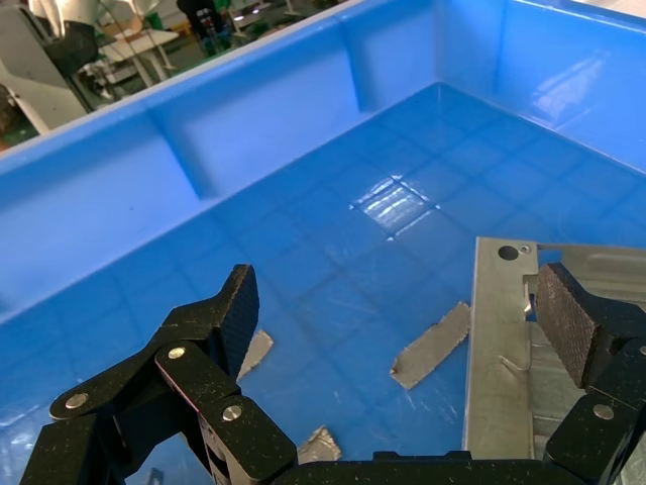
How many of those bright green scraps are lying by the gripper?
No green ones; the scraps are grey.

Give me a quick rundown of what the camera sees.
A black two-fingered gripper is reaching into a blue plastic bin. A sheet-metal part sits on the right, and a few small flat scraps are scattered on the bottom. A cluttered work area is visible past the bin wall.

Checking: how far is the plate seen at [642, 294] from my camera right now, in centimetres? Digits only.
16.9

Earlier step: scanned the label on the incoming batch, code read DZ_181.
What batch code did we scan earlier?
DZ_181

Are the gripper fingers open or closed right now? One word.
Open

